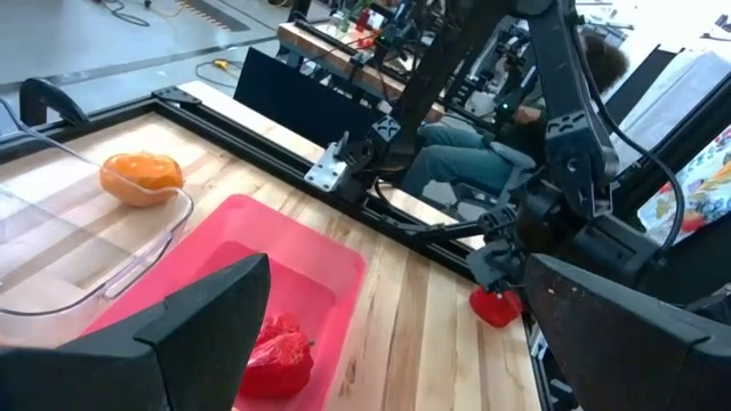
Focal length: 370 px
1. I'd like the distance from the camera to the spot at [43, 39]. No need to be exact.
roughly 86 in
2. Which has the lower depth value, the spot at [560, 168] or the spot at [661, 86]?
the spot at [560, 168]
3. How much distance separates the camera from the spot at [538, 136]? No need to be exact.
roughly 70 in
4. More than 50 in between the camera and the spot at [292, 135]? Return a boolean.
false
